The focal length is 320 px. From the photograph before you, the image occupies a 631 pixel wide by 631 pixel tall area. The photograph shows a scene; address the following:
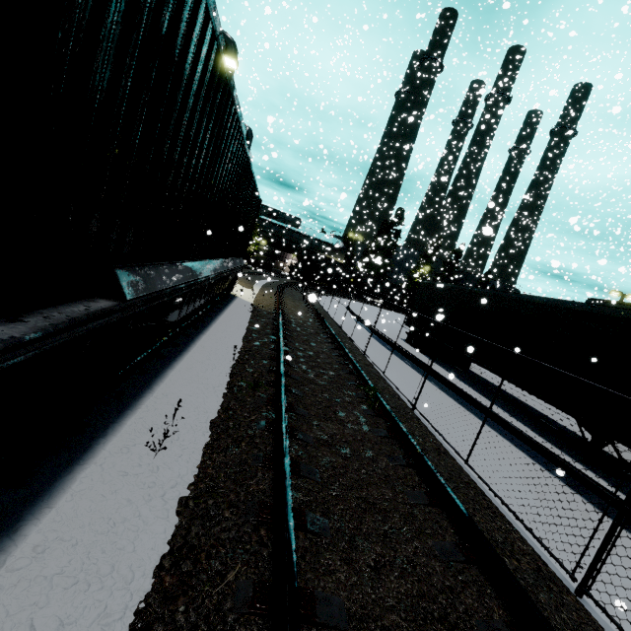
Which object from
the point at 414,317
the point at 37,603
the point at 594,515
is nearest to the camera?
the point at 37,603

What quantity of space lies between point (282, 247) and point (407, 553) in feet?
187

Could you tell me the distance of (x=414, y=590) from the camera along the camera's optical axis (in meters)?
2.62

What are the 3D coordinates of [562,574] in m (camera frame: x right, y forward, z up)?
(2.85, 3.65, -2.99)

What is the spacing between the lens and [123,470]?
109 inches

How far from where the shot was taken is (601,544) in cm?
330

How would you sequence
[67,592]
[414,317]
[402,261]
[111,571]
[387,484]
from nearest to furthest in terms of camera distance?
1. [67,592]
2. [111,571]
3. [387,484]
4. [414,317]
5. [402,261]

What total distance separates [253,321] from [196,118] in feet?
24.3

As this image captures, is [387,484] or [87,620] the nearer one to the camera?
[87,620]

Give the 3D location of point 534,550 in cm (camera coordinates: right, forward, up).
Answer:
(267, 384, -286)

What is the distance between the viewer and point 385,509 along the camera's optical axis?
3.48 metres

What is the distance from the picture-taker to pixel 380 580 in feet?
8.52

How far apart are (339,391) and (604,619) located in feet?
14.4

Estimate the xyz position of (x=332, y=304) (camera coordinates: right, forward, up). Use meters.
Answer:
(1.51, 27.56, 0.99)

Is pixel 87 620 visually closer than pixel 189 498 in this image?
Yes

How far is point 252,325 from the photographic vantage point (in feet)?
32.0

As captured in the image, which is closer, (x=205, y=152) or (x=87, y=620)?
(x=87, y=620)

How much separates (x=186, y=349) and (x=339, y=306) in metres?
22.7

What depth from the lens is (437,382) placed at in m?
12.9

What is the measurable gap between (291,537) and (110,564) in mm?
1210

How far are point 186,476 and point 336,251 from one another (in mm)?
57828

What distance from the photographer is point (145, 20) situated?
2033 millimetres

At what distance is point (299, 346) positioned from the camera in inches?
354
